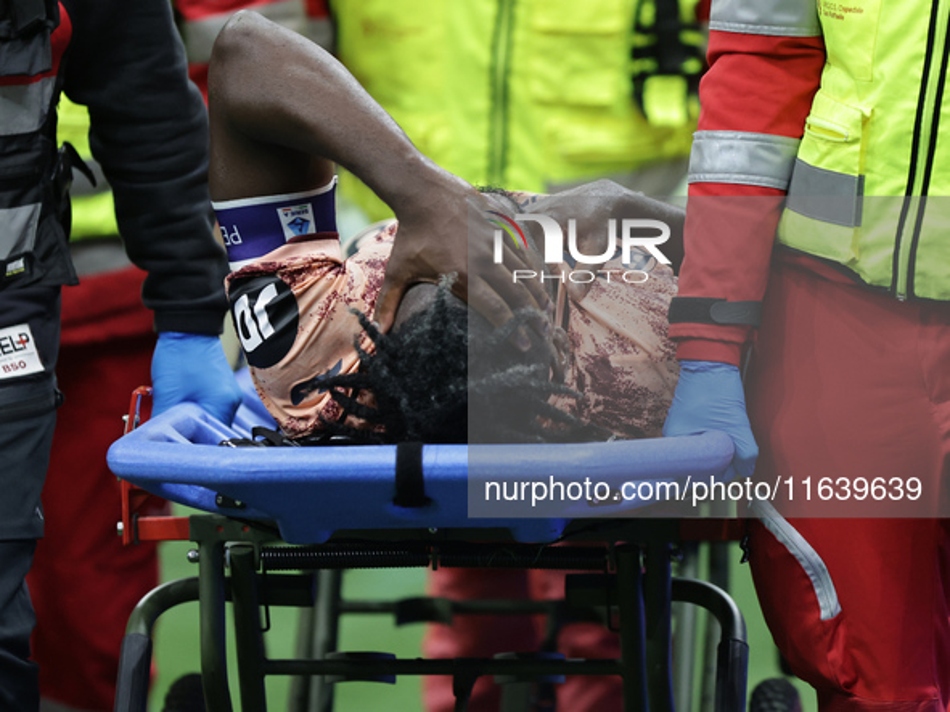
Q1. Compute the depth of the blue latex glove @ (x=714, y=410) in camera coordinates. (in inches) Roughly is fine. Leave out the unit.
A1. 67

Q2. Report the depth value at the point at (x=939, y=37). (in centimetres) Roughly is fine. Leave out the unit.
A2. 159

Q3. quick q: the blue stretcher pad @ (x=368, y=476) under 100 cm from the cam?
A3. No.

